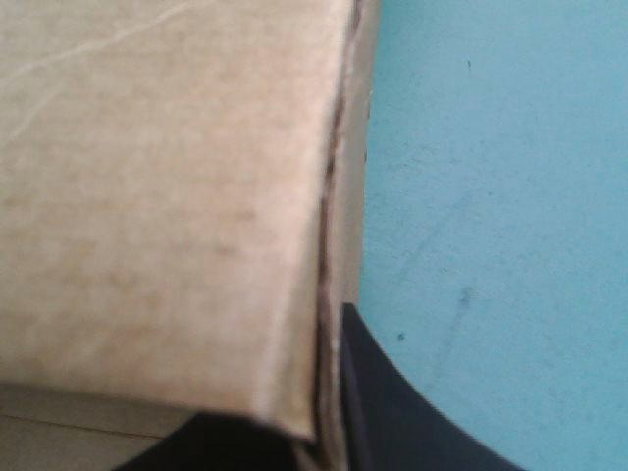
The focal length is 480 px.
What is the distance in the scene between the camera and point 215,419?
7.3 cm

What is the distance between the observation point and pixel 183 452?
2.43 inches

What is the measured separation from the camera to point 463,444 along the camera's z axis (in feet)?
0.217
